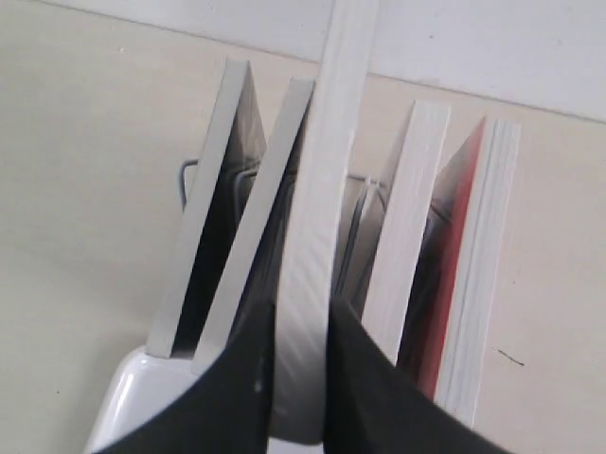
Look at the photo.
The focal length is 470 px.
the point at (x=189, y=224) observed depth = 21 centimetres
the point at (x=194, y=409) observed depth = 7 centimetres
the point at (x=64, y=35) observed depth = 50 centimetres
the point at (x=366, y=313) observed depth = 19 centimetres
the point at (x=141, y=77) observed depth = 48 centimetres
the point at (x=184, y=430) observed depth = 6 centimetres
